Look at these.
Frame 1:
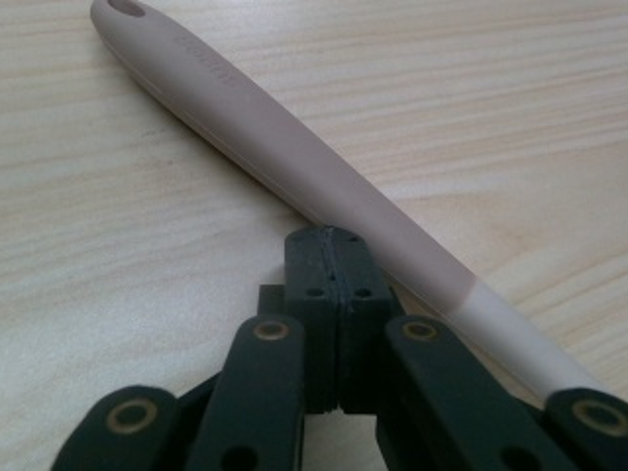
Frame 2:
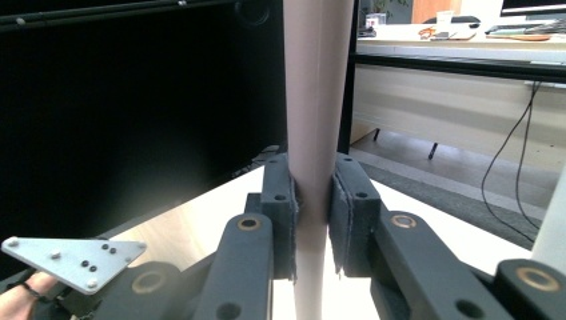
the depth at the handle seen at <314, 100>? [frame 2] 0.08 meters.
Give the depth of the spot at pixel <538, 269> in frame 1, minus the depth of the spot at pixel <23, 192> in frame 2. -0.94 meters.
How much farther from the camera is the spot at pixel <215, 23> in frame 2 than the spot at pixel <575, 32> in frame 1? 1.17 meters.
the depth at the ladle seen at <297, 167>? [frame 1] 0.09 meters.
